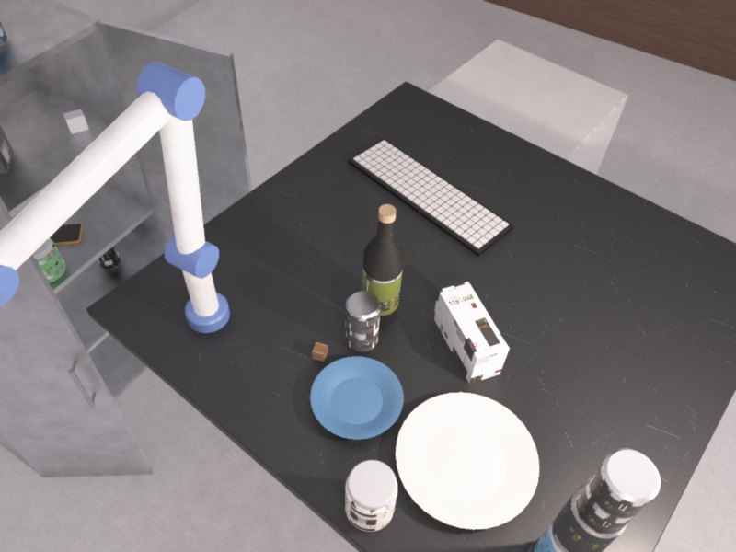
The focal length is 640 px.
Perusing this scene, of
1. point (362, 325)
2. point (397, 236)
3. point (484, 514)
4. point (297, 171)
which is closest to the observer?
point (484, 514)

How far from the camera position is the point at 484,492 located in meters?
1.110

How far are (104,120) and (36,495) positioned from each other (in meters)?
1.130

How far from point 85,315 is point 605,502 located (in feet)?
5.475

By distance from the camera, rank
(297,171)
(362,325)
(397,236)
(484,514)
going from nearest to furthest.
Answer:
1. (484,514)
2. (362,325)
3. (397,236)
4. (297,171)

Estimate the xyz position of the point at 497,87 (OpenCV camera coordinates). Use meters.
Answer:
(0.497, -0.723, 2.464)

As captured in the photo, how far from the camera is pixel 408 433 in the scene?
45.66 inches

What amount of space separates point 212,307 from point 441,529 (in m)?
0.599

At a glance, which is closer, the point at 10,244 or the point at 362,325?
the point at 10,244

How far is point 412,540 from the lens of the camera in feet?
3.474

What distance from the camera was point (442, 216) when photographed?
1515mm

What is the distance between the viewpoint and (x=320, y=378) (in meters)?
1.225

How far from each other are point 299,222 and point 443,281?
0.371m

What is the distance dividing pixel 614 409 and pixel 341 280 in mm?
609

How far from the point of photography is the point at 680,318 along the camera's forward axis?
1.369m

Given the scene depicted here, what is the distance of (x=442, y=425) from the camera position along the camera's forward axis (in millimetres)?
1187

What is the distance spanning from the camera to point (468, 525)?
3.462 feet

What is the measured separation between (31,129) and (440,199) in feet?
3.437

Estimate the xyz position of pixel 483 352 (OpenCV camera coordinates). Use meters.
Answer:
(0.213, 0.142, 1.185)

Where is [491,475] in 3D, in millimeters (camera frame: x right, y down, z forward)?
(218, 351, 1130)

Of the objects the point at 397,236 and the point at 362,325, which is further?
the point at 397,236

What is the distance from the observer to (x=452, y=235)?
1.489 metres
